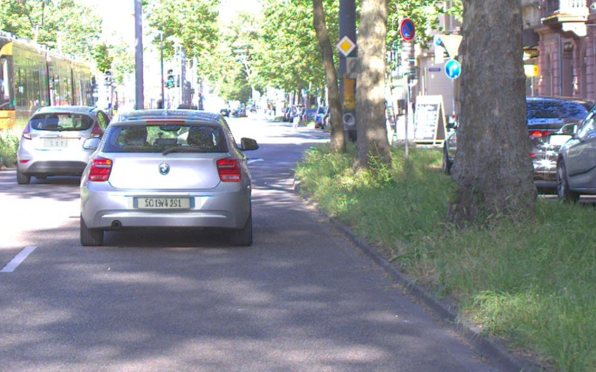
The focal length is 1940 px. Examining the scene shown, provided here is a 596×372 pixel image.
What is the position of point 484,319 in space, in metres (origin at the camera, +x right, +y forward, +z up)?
(1.23, 12.91, -0.88)

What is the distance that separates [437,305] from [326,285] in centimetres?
179

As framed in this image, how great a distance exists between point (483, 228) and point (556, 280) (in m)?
3.44

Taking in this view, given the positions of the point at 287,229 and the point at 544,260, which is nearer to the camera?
the point at 544,260

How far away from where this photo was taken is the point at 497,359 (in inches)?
464

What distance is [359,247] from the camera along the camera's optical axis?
2055 centimetres

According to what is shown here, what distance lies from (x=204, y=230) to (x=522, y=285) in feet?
19.0

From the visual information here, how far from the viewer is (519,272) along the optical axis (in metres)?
13.8

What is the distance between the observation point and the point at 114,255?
19308mm

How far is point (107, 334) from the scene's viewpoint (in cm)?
1293

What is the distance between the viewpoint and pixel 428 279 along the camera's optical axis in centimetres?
1569

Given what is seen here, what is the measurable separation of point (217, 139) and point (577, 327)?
885 centimetres

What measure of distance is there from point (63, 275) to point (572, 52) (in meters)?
57.2

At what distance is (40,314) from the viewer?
14048 mm

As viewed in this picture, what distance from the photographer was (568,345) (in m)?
10.6

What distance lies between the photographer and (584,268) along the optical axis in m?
14.2

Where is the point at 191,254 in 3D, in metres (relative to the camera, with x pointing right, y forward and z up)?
(-1.07, 19.41, -0.69)

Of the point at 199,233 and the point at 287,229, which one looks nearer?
the point at 199,233

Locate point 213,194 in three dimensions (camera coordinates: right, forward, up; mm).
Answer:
(-816, 18801, -81)

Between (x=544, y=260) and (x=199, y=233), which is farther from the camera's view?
(x=199, y=233)

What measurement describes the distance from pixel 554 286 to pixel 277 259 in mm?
6262

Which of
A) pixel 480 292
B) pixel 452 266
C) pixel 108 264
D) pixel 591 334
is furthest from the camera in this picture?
pixel 108 264

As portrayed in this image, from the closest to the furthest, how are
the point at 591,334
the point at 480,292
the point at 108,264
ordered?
the point at 591,334 < the point at 480,292 < the point at 108,264
